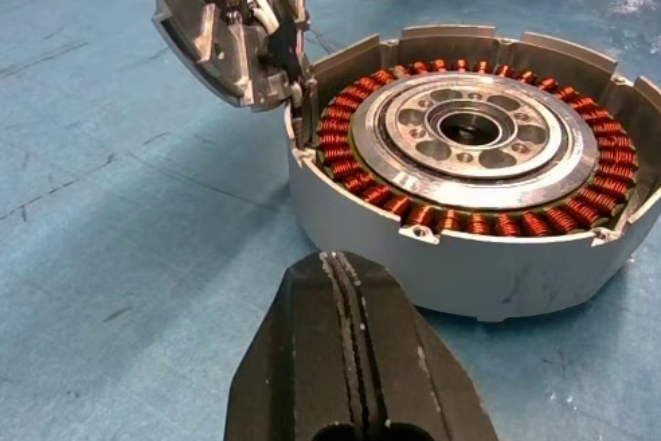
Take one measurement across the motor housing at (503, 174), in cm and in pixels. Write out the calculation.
Actual size ≈ 9.2 cm
Opposite edges: (316, 64), (632, 251)
Apparent size = √((632 - 316)² + (251 - 64)²) = 367 px
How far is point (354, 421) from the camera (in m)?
0.061
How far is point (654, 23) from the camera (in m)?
0.234
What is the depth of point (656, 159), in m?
0.125
